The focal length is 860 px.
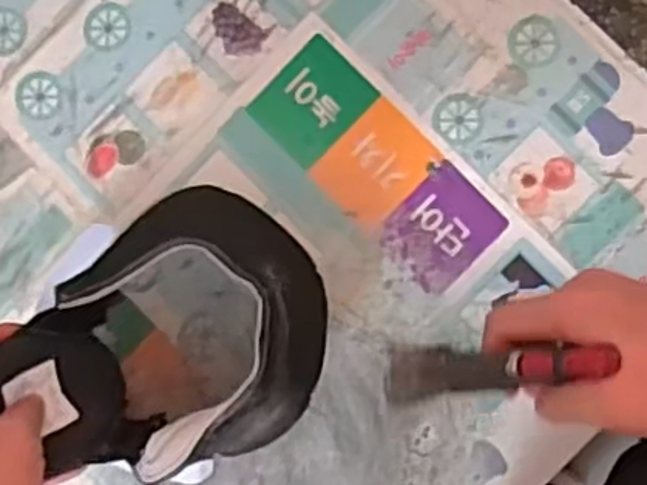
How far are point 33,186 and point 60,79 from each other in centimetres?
9.1

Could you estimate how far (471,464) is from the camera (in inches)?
26.39

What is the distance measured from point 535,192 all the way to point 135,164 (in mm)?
326

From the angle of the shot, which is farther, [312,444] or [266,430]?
[312,444]

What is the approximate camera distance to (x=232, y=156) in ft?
2.367

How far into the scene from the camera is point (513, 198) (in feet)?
2.147

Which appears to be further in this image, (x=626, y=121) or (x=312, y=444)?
(x=312, y=444)

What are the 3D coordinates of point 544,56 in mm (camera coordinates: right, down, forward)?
(171, -145, 645)

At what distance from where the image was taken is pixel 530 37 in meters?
0.648

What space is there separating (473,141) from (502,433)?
8.89 inches

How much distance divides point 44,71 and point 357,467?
415mm

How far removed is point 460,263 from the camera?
0.671 metres

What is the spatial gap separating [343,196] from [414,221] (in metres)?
0.061

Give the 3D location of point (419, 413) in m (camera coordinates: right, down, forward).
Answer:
(0.076, 0.131, 0.677)

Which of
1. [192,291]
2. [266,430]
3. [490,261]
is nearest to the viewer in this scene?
[266,430]

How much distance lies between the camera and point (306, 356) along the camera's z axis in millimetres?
629

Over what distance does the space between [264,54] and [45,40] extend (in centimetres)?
19.3

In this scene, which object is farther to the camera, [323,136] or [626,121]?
[323,136]

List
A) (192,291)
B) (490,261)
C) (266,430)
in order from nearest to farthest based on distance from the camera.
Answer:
(266,430)
(490,261)
(192,291)

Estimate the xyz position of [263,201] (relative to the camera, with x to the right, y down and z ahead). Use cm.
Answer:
(-4.4, -3.4, 71.1)

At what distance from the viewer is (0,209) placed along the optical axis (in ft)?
2.574

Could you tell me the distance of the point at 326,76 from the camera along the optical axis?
2.279ft

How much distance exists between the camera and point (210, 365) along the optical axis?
0.725 m
